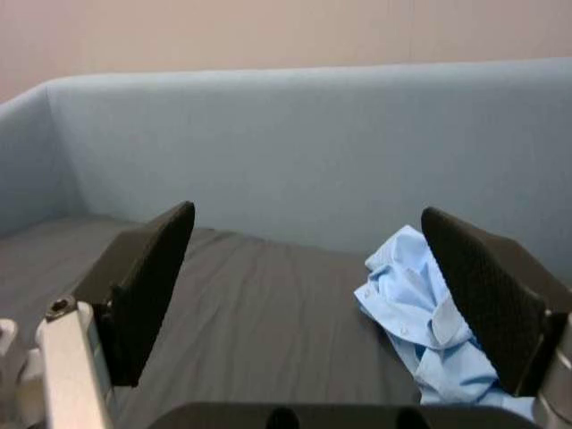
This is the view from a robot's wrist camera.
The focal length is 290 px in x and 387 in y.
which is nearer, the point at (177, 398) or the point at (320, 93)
The point at (177, 398).

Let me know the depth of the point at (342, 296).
21.2 inches.

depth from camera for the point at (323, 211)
29.3 inches.

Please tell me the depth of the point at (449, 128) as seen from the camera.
25.1 inches.

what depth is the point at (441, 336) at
14.5 inches.

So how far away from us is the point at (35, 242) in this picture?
29.0 inches.

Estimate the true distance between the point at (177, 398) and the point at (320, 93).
22.2 inches.

